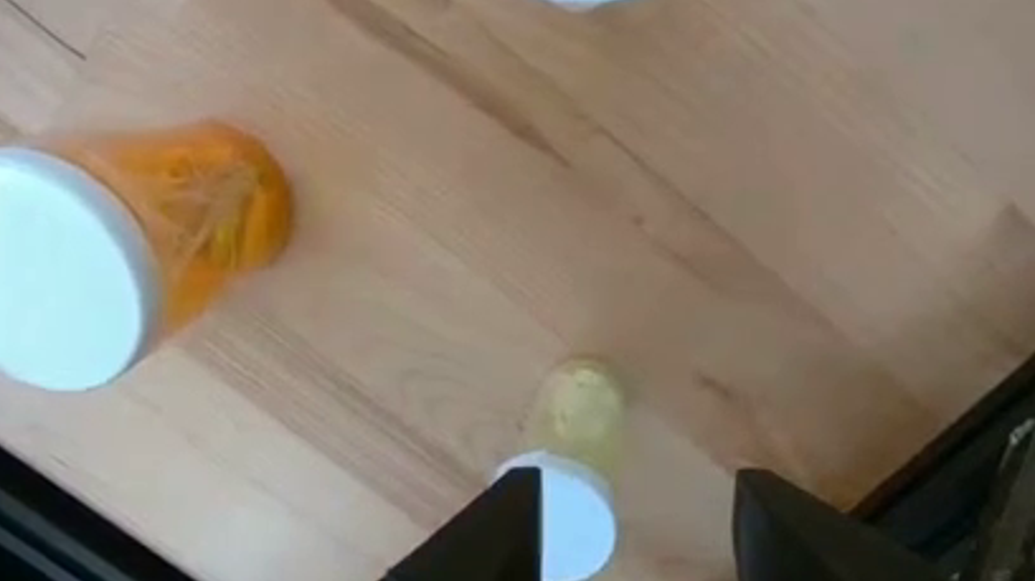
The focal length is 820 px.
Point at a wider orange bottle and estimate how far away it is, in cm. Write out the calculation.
Pixel: (84, 232)
Edge pixels: (89, 136), (128, 366)
Size in pixels = √((128 - 89)² + (366 - 136)²) = 233 px
Physical size ≈ 4.2 cm
Depth = focal length × physical size / size in pixels = 820 × 4.2 / 233 = 14.8 cm
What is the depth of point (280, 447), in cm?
23.0
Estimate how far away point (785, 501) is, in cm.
9.3
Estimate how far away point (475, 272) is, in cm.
20.3
